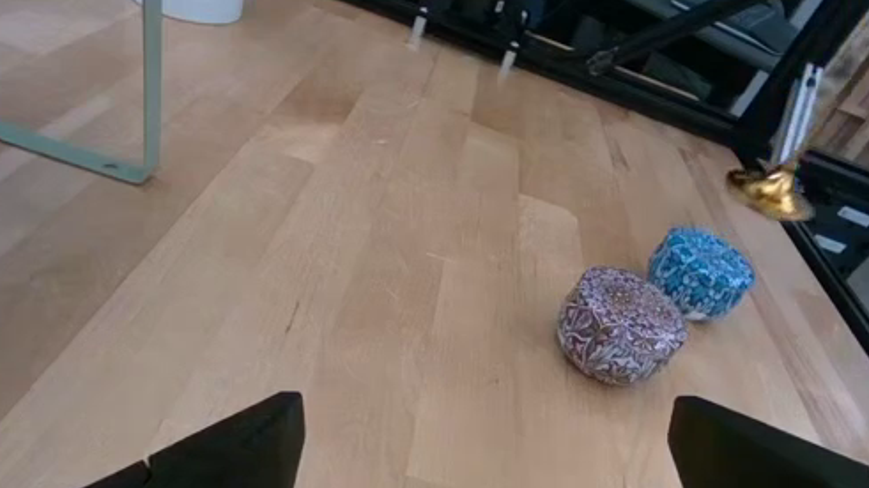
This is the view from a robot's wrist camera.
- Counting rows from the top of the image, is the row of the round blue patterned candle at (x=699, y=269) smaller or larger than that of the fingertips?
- smaller
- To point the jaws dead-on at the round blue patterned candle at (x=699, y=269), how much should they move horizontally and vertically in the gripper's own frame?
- right by 16.1 cm and down by 4.0 cm
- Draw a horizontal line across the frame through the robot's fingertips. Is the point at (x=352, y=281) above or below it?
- above
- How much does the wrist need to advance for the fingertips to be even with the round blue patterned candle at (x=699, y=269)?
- 26.0 cm
